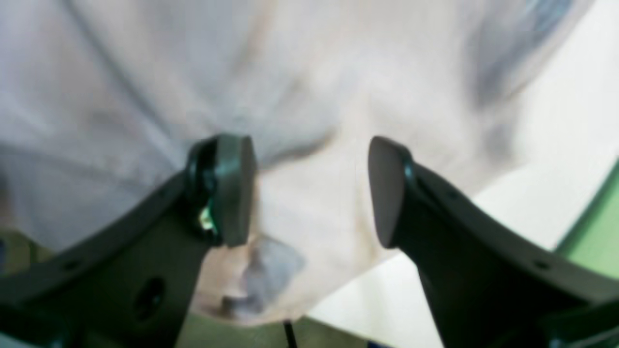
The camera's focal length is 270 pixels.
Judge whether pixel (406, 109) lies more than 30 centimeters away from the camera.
no
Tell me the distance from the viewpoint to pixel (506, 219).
approx. 20.0 centimeters
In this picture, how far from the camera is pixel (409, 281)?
approx. 19.1 centimeters
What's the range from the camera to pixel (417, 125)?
approx. 15.2 centimeters
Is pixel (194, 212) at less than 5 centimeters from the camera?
no
